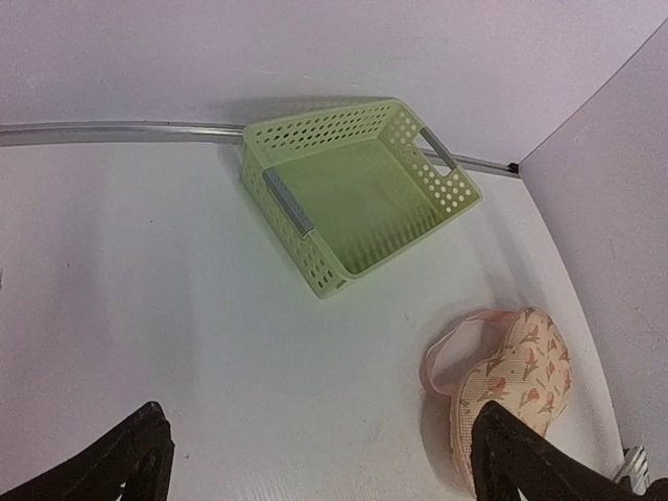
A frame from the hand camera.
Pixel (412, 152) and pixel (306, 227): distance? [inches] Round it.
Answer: Looks like 11 in.
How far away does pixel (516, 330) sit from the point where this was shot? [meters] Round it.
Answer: About 0.43 m from the camera.
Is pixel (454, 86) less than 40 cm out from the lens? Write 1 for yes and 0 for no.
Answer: 0
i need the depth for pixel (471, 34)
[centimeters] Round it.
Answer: Around 44 cm.
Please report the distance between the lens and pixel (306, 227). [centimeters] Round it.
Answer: Estimated at 34 cm.
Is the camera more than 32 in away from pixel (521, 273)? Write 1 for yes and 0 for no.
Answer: 0
